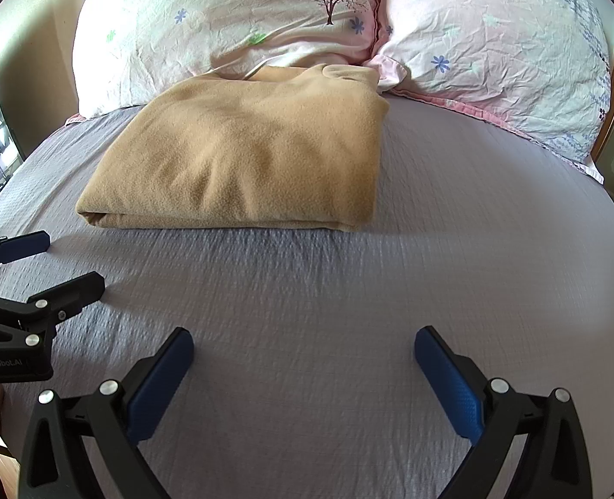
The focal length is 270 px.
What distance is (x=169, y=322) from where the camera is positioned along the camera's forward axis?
0.12 metres

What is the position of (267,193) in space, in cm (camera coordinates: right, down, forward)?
(-1.7, -2.5, 11.6)

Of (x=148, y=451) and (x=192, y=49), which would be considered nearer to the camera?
(x=148, y=451)

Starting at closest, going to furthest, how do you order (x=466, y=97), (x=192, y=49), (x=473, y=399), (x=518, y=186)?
(x=473, y=399) → (x=518, y=186) → (x=192, y=49) → (x=466, y=97)

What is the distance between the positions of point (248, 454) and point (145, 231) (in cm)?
15.0

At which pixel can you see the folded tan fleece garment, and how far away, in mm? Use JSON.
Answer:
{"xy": [245, 157], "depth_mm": 119}

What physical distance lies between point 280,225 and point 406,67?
0.998ft

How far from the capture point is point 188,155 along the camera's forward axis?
13.1 centimetres

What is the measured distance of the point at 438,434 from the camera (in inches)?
3.45

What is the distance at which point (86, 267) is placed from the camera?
0.14 metres

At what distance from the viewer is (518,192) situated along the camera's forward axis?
198 mm

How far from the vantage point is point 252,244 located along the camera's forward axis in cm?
15.1

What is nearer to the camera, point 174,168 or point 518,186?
point 174,168

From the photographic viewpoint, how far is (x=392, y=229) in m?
0.16

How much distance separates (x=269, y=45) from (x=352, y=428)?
1.248 feet

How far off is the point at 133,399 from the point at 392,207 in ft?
0.57

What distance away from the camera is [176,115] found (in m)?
0.15

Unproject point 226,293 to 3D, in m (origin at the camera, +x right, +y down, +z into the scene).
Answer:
(-0.042, 0.023, 0.132)
